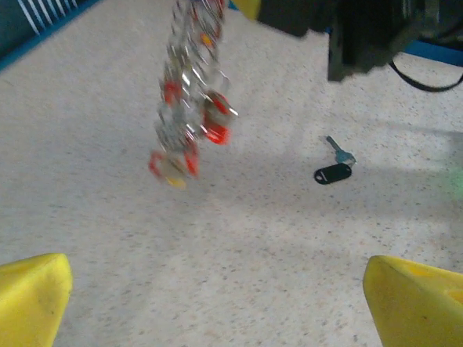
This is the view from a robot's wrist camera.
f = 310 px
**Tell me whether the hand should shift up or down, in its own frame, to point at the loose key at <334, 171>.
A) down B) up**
A) down

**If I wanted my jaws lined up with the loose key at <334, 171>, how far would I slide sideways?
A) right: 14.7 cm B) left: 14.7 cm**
A) right: 14.7 cm

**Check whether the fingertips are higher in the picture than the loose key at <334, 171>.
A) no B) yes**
A) no

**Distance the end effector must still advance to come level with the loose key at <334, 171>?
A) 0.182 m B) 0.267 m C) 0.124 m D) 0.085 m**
B) 0.267 m

